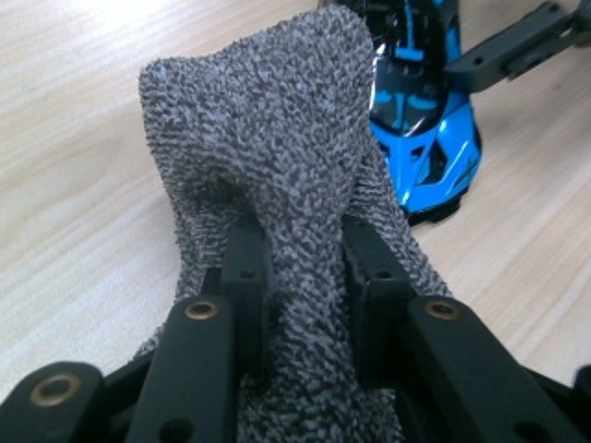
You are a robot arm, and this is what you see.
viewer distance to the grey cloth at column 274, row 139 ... 8.2 cm
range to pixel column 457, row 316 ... 6.9 cm
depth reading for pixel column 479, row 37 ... 23.0 cm
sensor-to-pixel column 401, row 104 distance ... 17.0 cm
